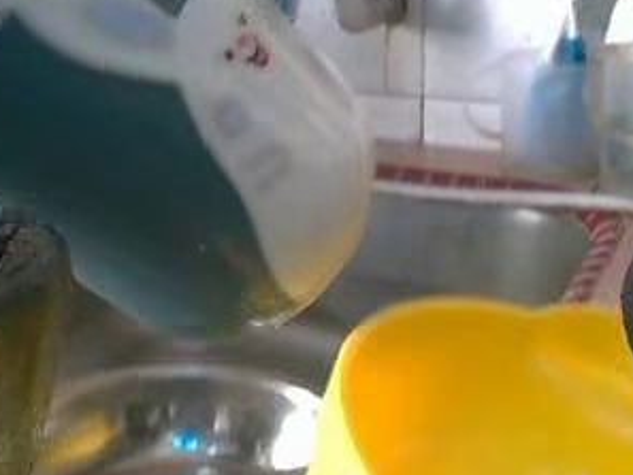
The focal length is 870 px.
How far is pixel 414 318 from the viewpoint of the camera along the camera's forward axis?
21.1cm

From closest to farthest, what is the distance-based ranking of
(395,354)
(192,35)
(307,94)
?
(192,35) < (307,94) < (395,354)

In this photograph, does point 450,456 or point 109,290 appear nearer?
point 109,290

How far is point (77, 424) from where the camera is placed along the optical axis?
0.290 meters

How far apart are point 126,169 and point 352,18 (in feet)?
1.509

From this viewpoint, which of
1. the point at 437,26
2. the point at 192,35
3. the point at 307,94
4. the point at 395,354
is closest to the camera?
the point at 192,35

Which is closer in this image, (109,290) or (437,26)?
(109,290)

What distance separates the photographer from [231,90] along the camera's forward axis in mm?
162

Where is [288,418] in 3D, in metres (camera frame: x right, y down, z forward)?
(-0.010, 0.061, 0.289)

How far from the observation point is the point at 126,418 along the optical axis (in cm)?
29.8

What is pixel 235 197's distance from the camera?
168mm

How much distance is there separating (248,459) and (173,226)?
0.452ft

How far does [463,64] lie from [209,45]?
0.507 m

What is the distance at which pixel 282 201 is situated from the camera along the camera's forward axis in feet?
0.569

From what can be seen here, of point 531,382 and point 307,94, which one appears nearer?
point 307,94

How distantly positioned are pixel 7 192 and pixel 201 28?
0.049 m

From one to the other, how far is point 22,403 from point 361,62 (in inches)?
24.43

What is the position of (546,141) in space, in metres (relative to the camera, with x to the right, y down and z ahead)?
(0.149, -0.063, 0.563)

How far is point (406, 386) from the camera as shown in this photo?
212 mm

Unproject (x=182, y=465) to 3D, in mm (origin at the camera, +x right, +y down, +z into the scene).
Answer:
(-46, 77, 288)

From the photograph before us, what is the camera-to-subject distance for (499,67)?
0.629 meters

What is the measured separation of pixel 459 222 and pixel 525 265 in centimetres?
5.2

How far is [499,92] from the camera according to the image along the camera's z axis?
2.083ft
